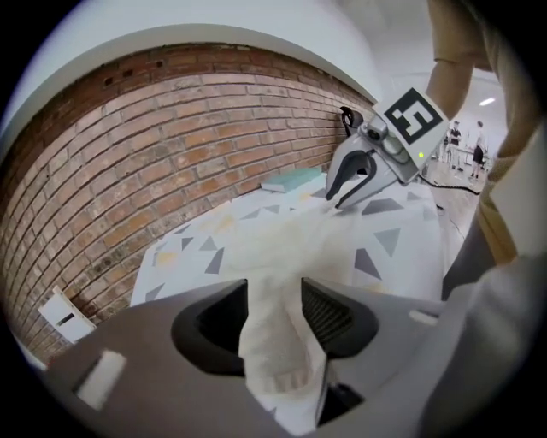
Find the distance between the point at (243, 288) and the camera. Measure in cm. The camera is separated from the point at (243, 288) by 8.8 cm.
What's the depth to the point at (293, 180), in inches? The point at (293, 180) appears at a camera distance of 18.3 in.
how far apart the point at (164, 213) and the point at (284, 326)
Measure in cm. The point at (164, 213) and the point at (284, 326) sit about 48.6 cm from each other.
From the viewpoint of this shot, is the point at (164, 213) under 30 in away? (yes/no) yes
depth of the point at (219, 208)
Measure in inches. From where the picture was taken, the point at (219, 208) is about 18.3 in away.
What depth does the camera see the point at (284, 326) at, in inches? From where the picture was taken, the point at (284, 326) is about 4.3 in away.
